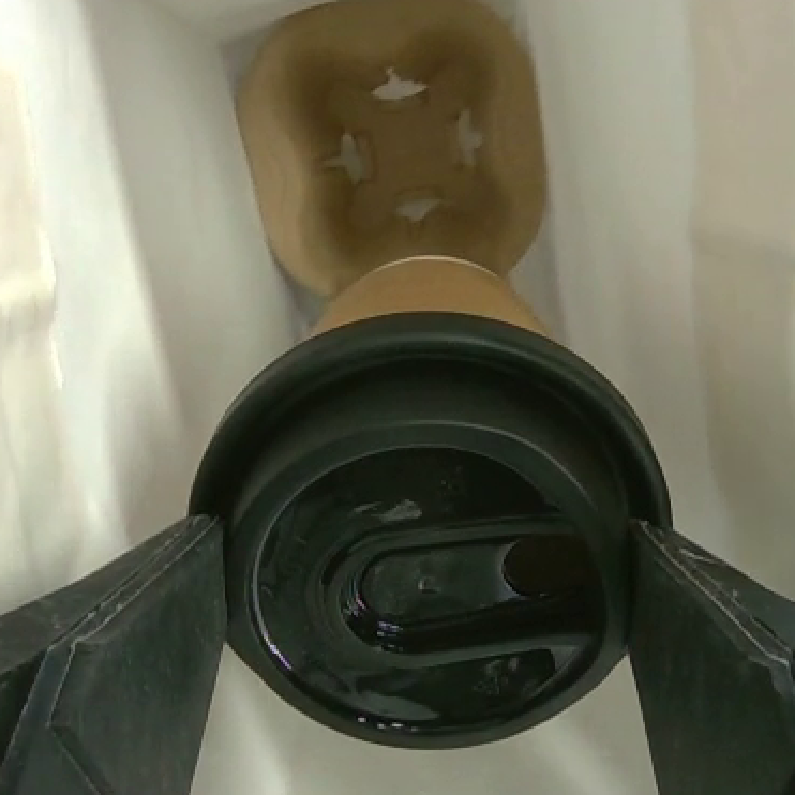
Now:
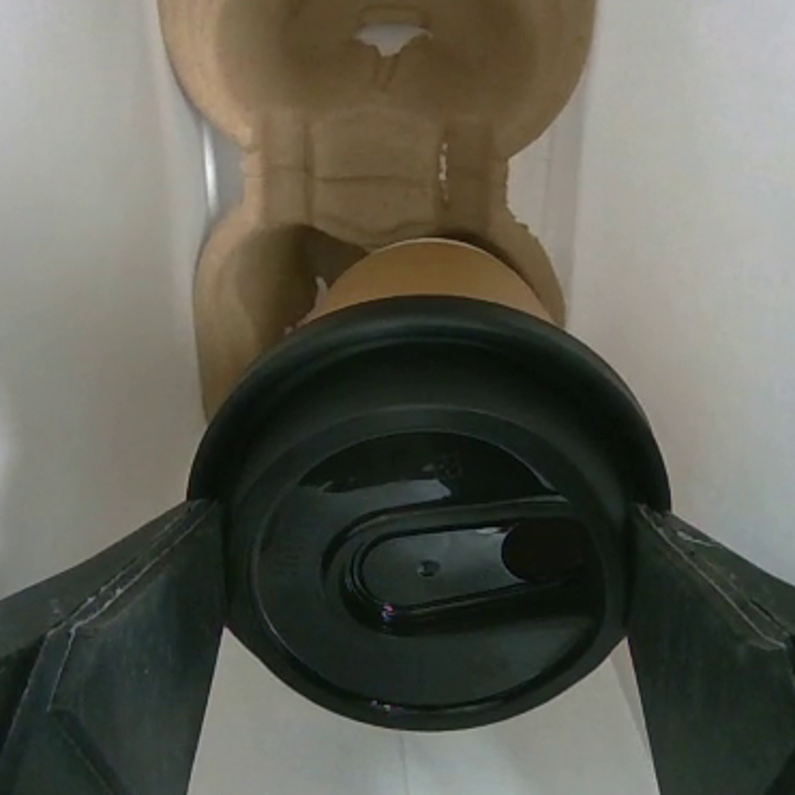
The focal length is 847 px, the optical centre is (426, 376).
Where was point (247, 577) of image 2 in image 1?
moved
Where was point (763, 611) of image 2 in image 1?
on the gripper
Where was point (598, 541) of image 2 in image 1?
moved
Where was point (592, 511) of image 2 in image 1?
moved
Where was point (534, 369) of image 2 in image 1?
moved
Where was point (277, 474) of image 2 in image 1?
moved
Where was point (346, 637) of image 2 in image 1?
moved
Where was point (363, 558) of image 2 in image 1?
moved
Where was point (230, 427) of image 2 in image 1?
moved
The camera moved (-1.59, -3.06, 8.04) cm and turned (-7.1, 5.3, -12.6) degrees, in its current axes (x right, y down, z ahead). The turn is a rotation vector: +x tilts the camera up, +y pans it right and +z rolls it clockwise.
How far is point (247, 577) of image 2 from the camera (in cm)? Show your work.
Match in image 1: it moved, so can't triangulate
Depth by eye ~ 14.3 cm
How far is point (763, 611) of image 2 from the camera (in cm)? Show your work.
Match in image 1: it moves with the camera, so can't triangulate
Depth by eye ~ 9.3 cm
